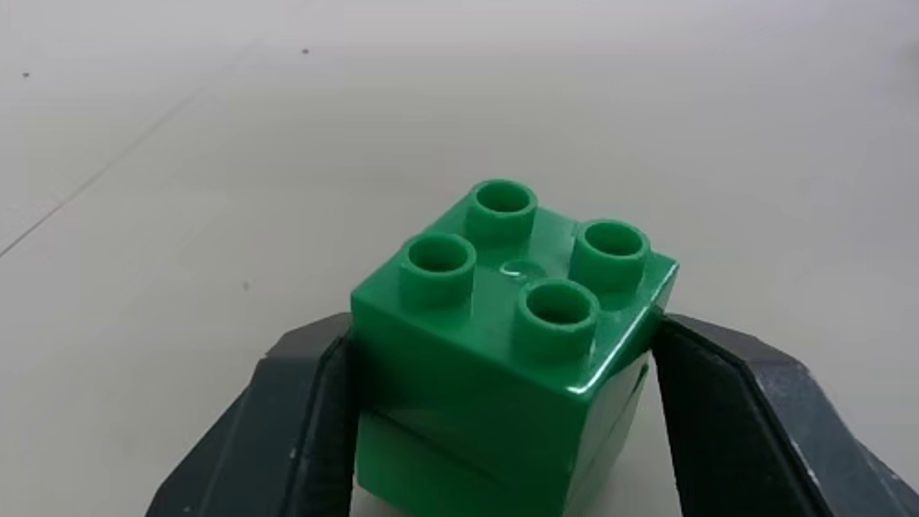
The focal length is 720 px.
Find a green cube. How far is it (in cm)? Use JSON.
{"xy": [512, 366], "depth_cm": 8.0}
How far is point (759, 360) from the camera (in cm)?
7.9
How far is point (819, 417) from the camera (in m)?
0.068
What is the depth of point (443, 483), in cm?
9.8
